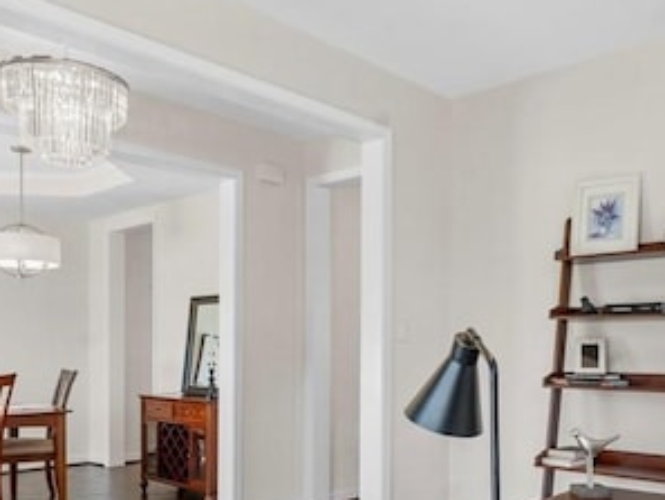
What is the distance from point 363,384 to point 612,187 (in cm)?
167

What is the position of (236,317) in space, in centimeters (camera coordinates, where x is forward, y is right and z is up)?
(482, -62, -47)

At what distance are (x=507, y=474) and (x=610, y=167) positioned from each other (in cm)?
173

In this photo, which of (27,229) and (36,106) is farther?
(27,229)

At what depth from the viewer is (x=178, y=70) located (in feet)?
10.1

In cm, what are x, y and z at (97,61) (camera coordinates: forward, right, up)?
(389, -114, 90)

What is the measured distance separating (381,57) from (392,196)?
0.70 meters

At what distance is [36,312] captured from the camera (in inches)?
295

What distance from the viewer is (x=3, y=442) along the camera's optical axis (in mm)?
5162

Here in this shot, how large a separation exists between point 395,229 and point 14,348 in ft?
16.3

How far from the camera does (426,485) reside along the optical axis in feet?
12.6

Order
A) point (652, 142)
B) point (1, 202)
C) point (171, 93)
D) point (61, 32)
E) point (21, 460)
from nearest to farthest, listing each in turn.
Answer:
point (61, 32) → point (652, 142) → point (171, 93) → point (21, 460) → point (1, 202)

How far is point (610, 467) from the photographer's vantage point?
3.08 meters

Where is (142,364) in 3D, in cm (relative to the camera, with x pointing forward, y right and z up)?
(801, -205, -129)

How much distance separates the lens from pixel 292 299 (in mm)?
5181

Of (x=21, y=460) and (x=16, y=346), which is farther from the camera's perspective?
(x=16, y=346)

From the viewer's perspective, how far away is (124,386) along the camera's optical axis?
24.7 feet

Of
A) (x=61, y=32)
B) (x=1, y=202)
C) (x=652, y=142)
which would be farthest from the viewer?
(x=1, y=202)

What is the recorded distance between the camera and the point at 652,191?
334cm

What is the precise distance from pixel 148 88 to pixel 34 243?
1867 mm

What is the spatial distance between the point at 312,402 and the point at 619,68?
3015 mm

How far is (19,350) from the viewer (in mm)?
7330
